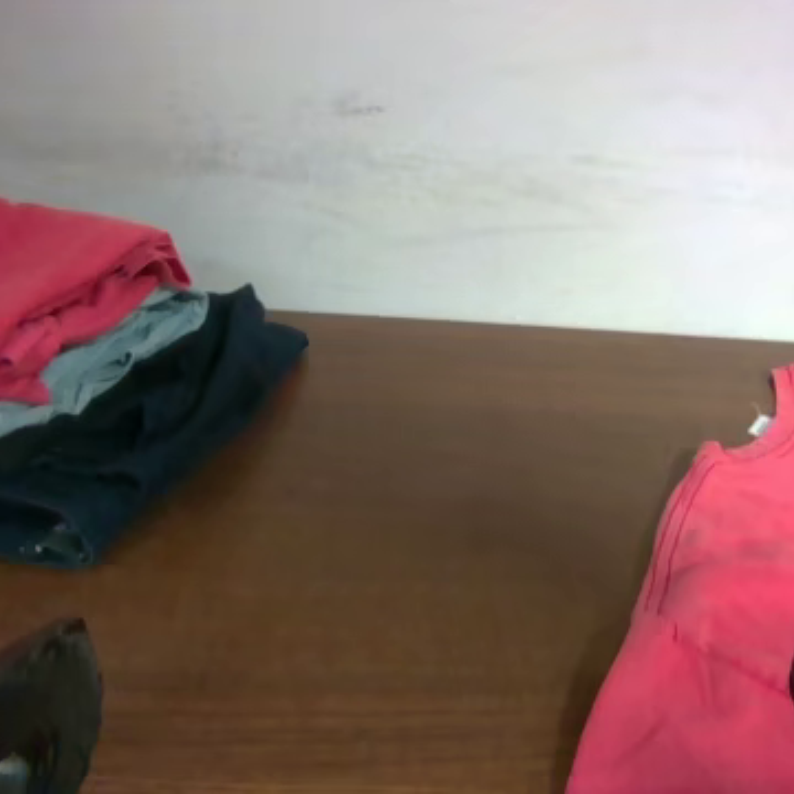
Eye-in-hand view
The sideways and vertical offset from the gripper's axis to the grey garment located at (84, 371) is 206 mm left and 90 mm down.
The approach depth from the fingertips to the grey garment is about 293 mm.
